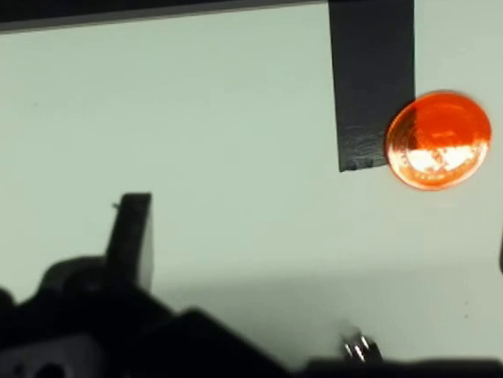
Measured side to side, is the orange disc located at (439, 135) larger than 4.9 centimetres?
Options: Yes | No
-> Yes
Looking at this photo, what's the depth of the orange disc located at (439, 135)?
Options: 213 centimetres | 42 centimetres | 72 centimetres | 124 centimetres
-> 42 centimetres
